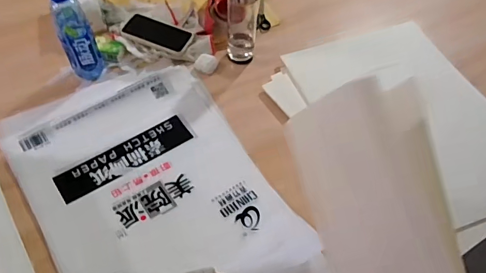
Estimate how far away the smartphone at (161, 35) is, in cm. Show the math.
Edges: (125, 23), (188, 47)
Actual size across the view ≈ 16.1 cm
Apparent size = √((188 − 125)² + (47 − 23)²) = 67 px
Focal length ≈ 390 px
Depth = focal length × actual size / apparent size = 390 × 16.1 / 67 = 93.7 cm
